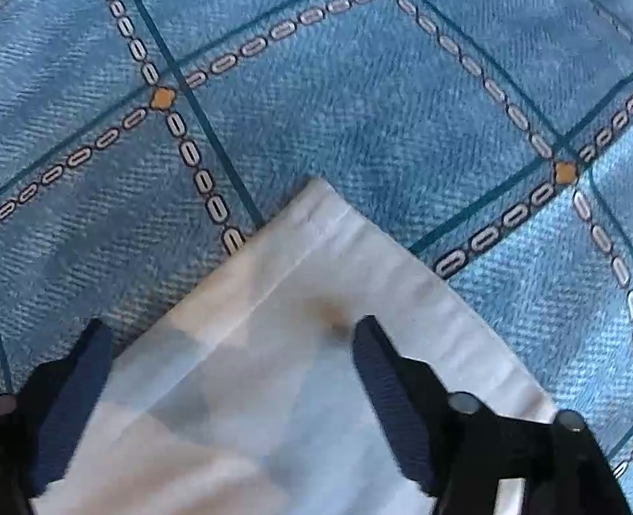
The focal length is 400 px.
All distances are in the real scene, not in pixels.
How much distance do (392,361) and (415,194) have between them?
0.222 ft

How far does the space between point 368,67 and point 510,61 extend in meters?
0.07

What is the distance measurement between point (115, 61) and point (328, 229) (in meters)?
0.13

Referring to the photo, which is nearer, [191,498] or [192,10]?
[191,498]

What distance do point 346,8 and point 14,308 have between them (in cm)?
20.7

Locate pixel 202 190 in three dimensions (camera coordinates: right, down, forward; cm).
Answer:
(-4.4, -2.6, 14.8)

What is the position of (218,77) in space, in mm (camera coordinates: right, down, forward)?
(-40, -78, 157)

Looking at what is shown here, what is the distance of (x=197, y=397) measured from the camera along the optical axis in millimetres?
130

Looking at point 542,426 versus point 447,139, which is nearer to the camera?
point 542,426

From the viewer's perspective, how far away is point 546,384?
0.417 ft

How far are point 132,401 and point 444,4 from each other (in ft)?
0.73

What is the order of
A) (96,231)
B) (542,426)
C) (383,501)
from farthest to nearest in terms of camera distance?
1. (96,231)
2. (383,501)
3. (542,426)

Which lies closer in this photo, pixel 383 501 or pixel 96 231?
pixel 383 501

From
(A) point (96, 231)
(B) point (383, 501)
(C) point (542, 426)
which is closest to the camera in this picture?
(C) point (542, 426)

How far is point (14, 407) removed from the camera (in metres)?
0.06

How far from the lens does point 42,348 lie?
0.13 m

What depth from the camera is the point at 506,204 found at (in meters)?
0.14

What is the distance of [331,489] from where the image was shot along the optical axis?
123 millimetres

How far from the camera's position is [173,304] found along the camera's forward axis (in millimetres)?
139

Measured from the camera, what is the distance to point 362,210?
0.471 feet

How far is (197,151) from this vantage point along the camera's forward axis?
5.96 inches

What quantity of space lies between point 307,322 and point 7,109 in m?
0.18

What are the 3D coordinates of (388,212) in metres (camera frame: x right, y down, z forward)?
(0.026, -0.016, 0.144)
